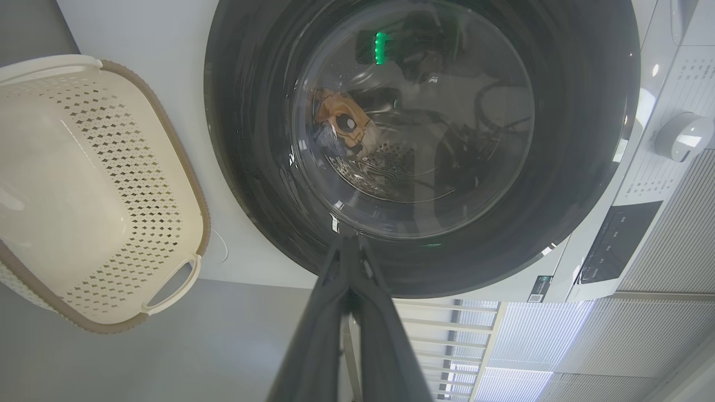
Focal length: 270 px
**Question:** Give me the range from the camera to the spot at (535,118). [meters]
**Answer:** Around 0.285 m.

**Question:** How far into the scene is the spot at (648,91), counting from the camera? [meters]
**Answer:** 0.260 m from the camera.

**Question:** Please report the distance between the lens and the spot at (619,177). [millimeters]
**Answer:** Depth: 313 mm.

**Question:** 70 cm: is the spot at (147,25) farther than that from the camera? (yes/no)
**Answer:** no

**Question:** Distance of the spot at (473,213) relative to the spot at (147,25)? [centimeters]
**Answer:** Approximately 46.2 cm.

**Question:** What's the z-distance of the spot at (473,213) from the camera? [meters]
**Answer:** Its depth is about 0.351 m.

